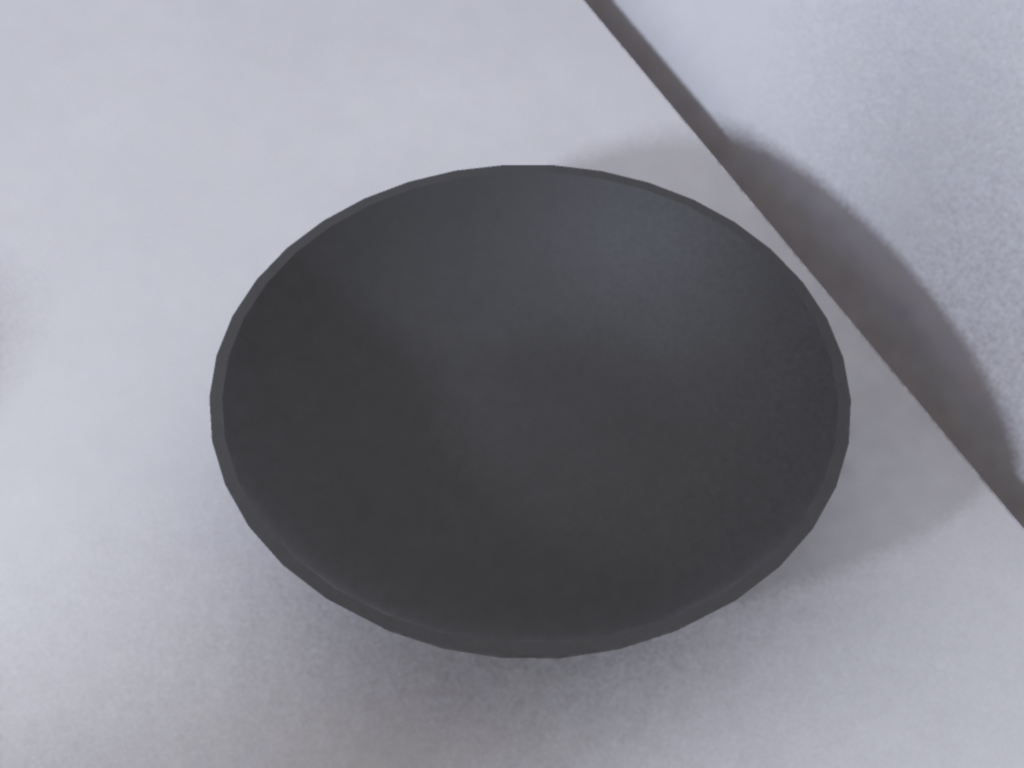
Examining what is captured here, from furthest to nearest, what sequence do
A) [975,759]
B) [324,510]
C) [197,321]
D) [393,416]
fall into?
[197,321] > [393,416] > [324,510] > [975,759]

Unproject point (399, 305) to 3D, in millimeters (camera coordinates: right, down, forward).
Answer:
(-30, -21, 415)

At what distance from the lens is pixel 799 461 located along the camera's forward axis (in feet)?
1.209

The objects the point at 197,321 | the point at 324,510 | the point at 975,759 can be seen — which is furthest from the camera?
the point at 197,321

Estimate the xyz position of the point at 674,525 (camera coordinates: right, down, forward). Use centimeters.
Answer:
(4.0, 3.5, 38.1)

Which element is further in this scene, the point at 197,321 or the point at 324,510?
the point at 197,321

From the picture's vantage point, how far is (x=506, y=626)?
353 millimetres

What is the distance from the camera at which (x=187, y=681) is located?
0.358 m

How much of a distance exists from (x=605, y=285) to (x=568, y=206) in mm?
23

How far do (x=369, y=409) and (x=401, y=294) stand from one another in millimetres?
34

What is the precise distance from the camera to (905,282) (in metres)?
0.424

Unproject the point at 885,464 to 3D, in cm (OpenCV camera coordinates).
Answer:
(9.6, 2.1, 39.9)

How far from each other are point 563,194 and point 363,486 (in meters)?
0.097

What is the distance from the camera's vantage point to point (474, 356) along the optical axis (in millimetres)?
417

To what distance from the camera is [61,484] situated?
39.4 centimetres

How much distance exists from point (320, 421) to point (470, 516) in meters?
0.045

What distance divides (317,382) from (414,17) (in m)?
0.174

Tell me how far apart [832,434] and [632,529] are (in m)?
0.055

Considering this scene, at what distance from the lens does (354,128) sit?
19.03 inches

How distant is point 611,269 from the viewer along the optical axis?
0.420m

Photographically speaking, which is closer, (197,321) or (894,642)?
(894,642)

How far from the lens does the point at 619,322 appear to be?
1.371ft
